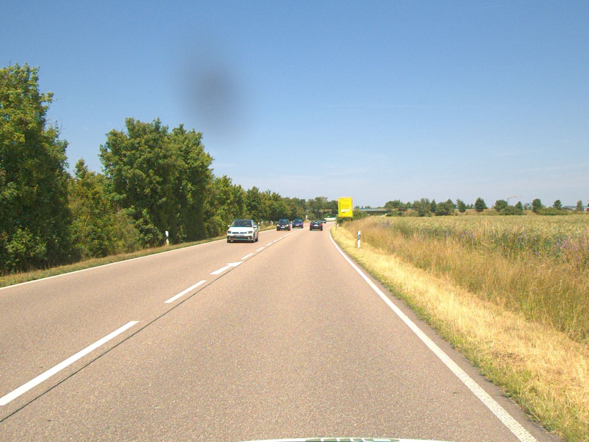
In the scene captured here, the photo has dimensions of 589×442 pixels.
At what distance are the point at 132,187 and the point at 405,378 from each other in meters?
28.0

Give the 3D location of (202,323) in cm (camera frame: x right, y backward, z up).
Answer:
(-135, -877, -143)

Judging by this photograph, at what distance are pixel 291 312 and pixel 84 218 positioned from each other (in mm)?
14156

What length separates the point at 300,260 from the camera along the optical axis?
2227 centimetres

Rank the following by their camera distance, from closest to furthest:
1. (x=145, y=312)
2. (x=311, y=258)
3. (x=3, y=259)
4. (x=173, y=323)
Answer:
(x=173, y=323) → (x=145, y=312) → (x=3, y=259) → (x=311, y=258)

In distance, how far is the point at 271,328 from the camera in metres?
8.46

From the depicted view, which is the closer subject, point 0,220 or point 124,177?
point 0,220

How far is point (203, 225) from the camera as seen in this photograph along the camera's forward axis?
46486 millimetres

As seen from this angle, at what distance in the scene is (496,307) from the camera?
11.6m

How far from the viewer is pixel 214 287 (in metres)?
13.3

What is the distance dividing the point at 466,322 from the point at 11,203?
15.0 metres

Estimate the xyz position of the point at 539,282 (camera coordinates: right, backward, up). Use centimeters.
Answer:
(469, -1120, -113)

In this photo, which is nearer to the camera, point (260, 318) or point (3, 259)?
point (260, 318)

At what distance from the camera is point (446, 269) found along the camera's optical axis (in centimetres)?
1761

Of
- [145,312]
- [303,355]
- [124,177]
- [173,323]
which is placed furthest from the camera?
[124,177]

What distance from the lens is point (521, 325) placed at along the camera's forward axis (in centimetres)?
927

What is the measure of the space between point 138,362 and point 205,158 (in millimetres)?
36314

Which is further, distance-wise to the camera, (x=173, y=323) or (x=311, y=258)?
(x=311, y=258)

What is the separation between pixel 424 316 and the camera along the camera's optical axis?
364 inches

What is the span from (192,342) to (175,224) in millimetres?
30486

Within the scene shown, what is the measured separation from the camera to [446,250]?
18.5 meters

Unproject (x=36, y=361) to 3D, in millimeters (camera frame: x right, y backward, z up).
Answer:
(-2754, -6503, -1431)

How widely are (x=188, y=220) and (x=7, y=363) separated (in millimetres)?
34431
